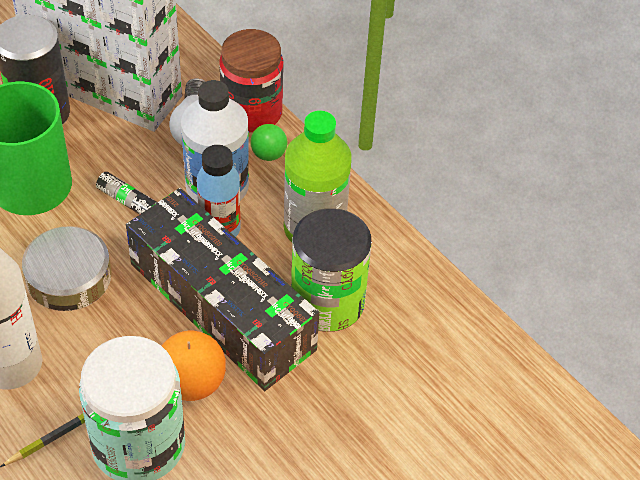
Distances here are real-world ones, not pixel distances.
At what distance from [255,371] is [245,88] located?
1.049 ft

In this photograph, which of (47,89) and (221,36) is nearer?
(47,89)

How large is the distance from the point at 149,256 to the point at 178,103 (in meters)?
0.254

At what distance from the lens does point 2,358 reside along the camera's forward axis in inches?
47.00

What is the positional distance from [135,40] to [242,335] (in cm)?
33.8

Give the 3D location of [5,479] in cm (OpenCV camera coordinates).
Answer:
(-28.4, 21.6, 118.2)

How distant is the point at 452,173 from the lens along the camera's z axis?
100.56 inches

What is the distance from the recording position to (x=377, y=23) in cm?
230.8

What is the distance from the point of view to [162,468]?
3.842ft

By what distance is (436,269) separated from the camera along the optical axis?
134.0cm

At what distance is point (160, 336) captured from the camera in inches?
50.36

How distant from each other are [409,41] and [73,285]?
64.08 inches

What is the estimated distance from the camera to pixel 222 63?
4.557ft

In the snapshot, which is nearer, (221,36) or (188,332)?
(188,332)

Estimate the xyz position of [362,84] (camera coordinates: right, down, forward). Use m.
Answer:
(0.087, -0.319, 2.689)

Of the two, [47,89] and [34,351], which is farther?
[47,89]

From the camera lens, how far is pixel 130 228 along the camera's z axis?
127.2 centimetres

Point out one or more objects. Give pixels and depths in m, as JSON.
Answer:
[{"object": "jar", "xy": [133, 409], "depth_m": 1.087}, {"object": "battery", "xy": [124, 193], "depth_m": 1.360}]
